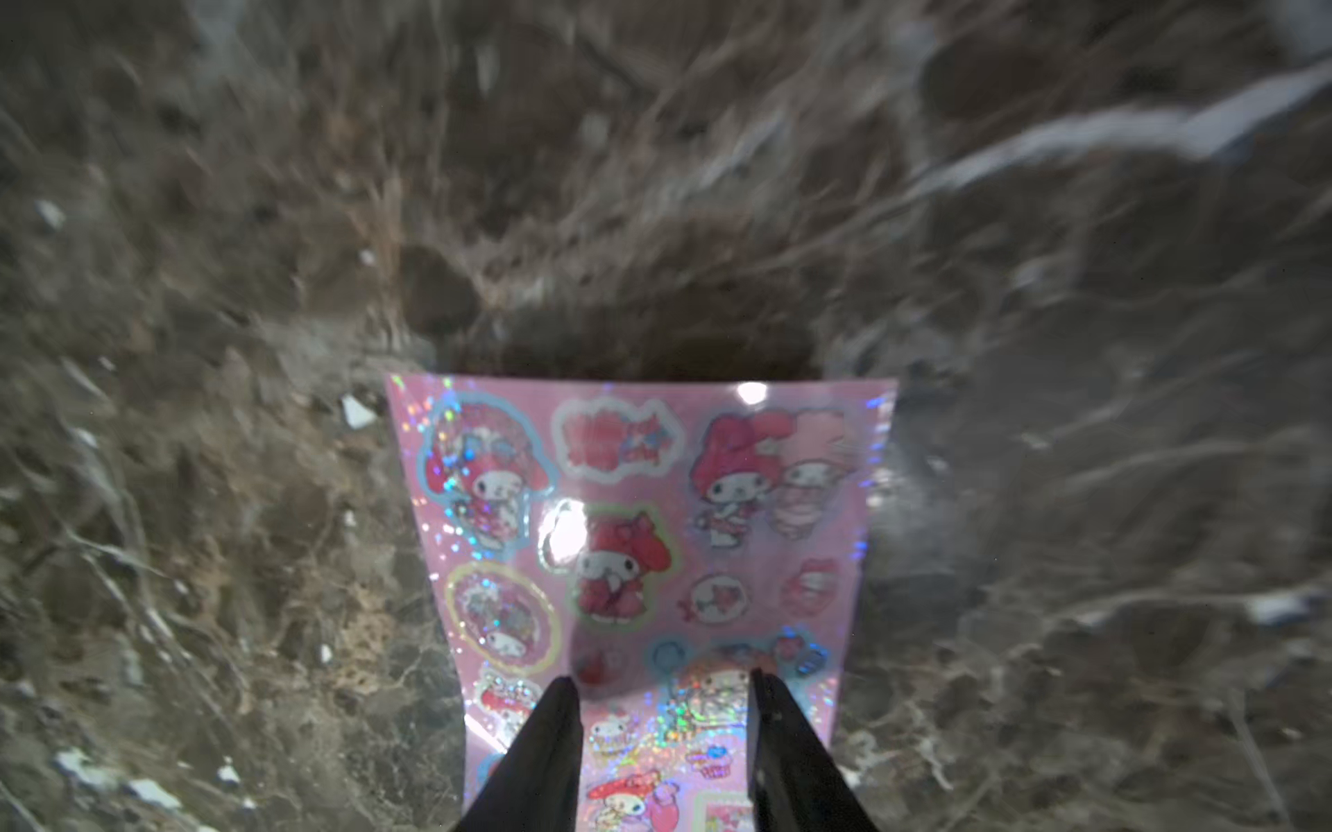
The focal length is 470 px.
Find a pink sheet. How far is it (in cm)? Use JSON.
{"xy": [650, 504], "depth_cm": 9.0}
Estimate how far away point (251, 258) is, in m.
0.089
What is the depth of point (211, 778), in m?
0.129
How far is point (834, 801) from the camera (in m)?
0.062
